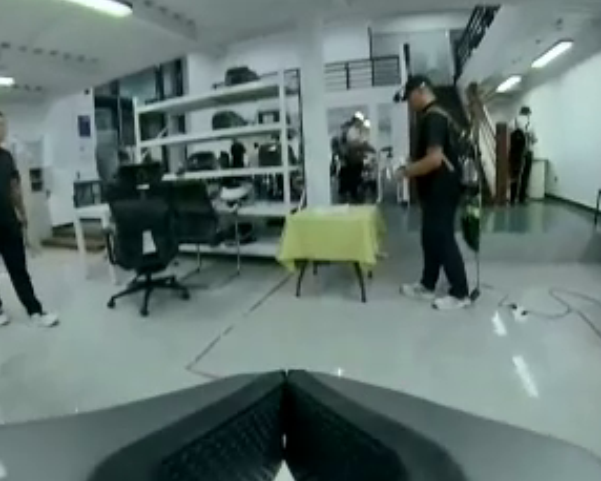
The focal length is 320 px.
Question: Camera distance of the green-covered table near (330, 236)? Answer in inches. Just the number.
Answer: 94.8

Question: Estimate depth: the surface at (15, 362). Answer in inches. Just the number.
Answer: 66.4

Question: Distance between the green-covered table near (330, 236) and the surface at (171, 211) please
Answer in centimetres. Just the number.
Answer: 141.2

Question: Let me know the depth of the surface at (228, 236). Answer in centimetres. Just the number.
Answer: 334.4

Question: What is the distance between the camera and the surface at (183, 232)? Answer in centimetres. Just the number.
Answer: 292.1

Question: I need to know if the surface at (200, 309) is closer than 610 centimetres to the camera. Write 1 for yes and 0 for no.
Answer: 1

